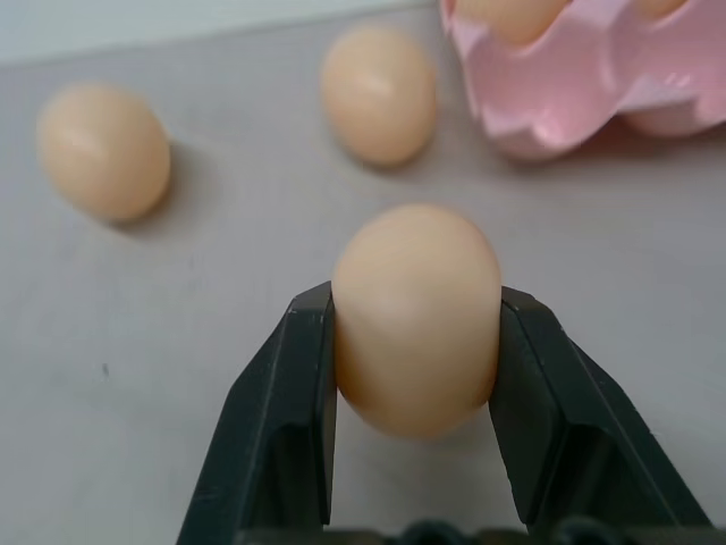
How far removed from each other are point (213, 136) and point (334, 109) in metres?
0.054

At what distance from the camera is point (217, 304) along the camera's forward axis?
13.6cm

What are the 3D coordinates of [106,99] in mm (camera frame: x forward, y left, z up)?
(137, 80, 54)

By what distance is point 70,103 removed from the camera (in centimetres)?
13.8

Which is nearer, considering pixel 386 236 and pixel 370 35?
pixel 386 236

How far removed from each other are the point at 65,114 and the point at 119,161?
0.023 meters

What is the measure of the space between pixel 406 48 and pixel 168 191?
0.319 ft

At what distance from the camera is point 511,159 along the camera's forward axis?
0.515 feet

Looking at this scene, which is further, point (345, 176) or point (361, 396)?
point (345, 176)

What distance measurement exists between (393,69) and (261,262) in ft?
0.240

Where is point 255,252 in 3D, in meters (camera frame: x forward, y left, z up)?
(0.146, 0.035, 0.007)

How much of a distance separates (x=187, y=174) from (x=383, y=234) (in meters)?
0.108

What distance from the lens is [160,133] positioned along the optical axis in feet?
0.484

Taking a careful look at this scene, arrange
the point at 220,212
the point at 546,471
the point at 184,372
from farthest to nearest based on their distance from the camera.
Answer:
the point at 220,212 → the point at 184,372 → the point at 546,471

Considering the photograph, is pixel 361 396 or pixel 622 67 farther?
pixel 622 67

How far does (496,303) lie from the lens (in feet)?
0.275

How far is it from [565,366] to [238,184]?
0.128 meters

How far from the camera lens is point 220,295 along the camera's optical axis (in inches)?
5.44

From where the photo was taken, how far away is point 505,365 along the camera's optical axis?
8.0 centimetres

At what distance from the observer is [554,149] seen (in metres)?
0.138

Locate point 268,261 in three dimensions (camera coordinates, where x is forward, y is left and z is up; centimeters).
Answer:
(14.3, 3.0, 0.4)

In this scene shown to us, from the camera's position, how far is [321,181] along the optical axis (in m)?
0.158

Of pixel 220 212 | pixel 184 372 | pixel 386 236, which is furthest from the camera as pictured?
pixel 220 212
